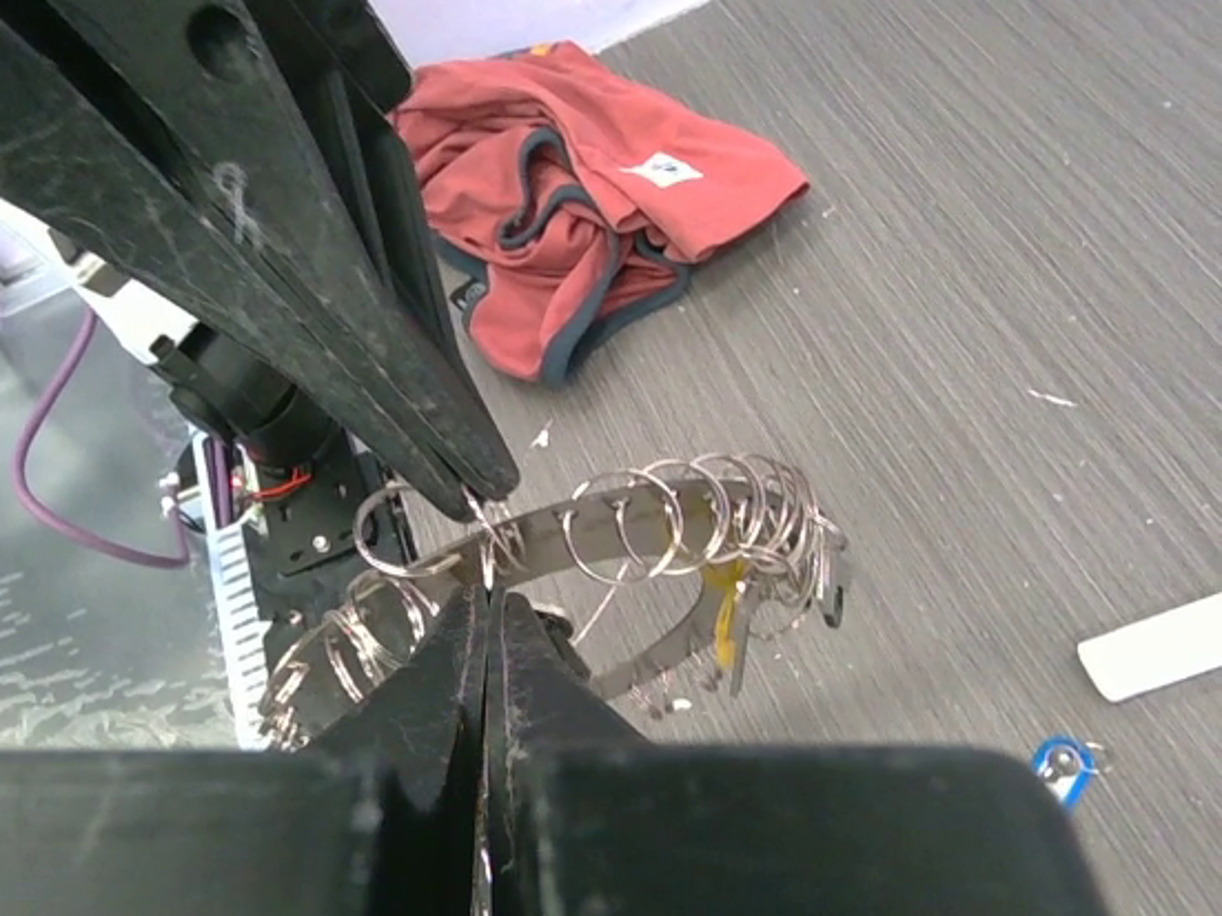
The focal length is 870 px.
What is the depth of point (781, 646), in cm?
46.5
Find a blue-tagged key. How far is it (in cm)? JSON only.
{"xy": [1067, 764], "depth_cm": 40.6}
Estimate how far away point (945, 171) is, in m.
0.567
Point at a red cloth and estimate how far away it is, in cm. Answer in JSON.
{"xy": [573, 182], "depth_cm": 55.6}
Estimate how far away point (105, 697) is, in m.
0.558
